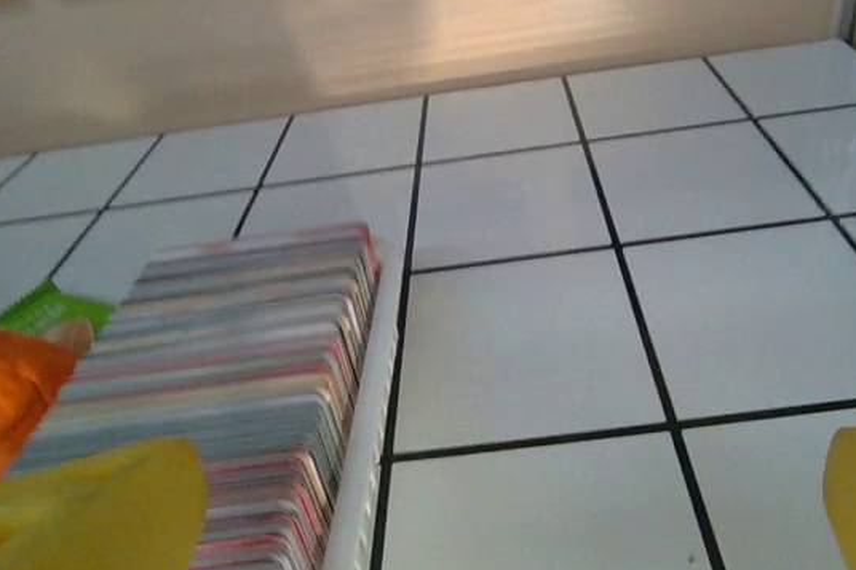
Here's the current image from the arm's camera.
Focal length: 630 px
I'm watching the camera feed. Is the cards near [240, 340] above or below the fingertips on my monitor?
above
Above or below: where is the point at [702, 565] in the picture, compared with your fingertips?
below
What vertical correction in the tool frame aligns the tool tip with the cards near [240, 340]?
4.3 centimeters down
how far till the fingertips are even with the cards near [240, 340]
9.1 centimeters
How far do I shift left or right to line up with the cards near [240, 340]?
8.1 centimeters left
